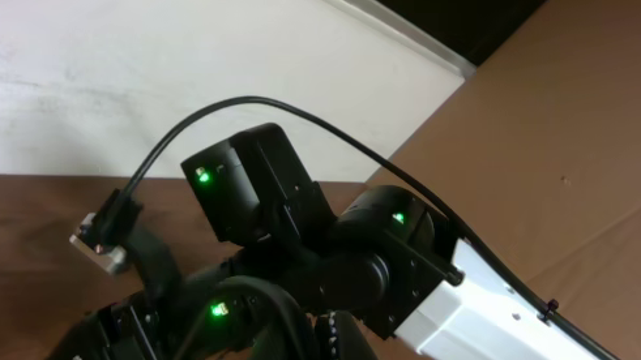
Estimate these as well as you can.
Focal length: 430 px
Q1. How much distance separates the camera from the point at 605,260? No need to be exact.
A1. 80 centimetres

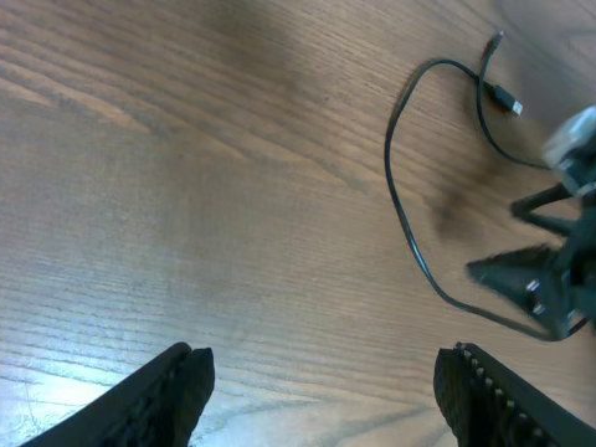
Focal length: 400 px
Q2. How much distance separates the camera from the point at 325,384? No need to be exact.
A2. 33 centimetres

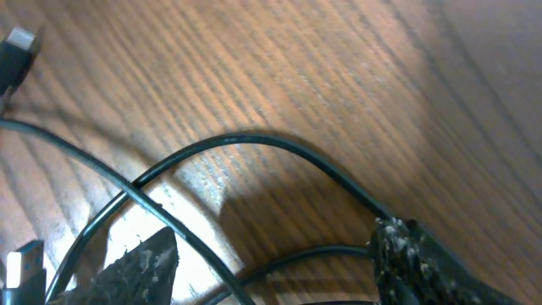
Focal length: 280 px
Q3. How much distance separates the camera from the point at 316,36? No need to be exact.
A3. 12 centimetres

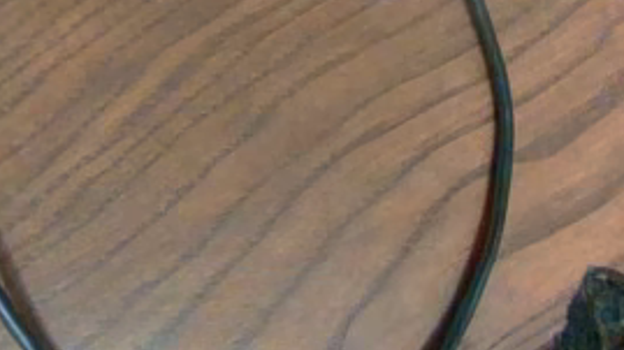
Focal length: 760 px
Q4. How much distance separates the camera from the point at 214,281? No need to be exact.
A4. 23 centimetres

